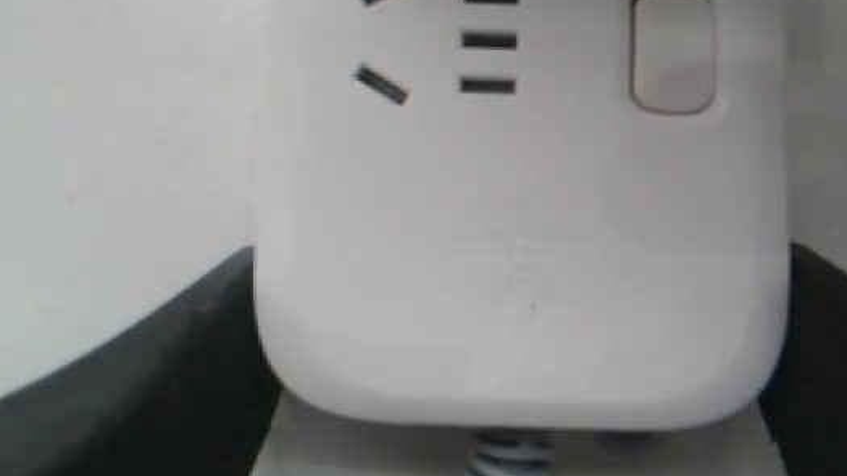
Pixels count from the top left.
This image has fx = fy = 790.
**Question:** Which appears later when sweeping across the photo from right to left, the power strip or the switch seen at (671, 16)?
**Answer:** the power strip

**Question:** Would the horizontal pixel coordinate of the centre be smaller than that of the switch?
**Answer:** yes

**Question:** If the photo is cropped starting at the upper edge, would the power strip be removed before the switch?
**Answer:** no

